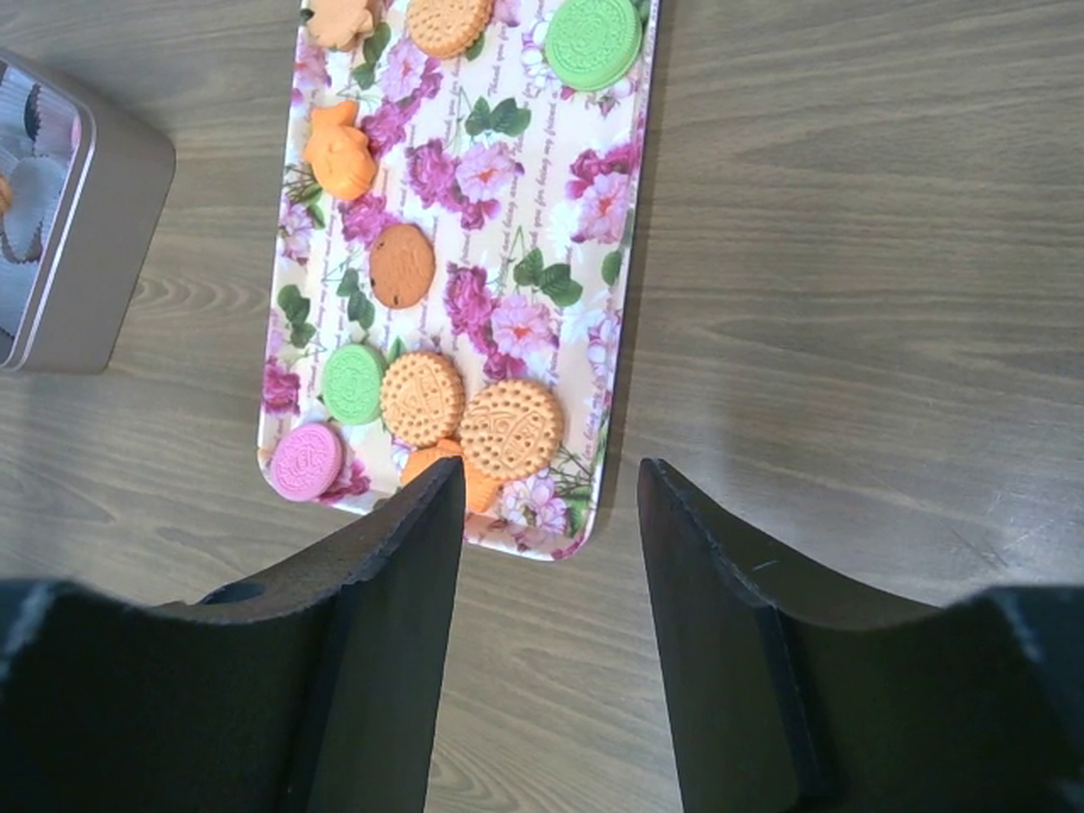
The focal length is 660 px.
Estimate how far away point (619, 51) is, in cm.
28.8
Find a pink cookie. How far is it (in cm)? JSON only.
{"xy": [307, 461], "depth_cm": 36.3}
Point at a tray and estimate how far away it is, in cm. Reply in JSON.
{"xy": [514, 168], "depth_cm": 31.9}
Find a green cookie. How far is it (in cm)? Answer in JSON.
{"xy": [597, 34], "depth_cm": 29.3}
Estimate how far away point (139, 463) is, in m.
0.46
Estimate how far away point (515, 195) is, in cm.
31.8
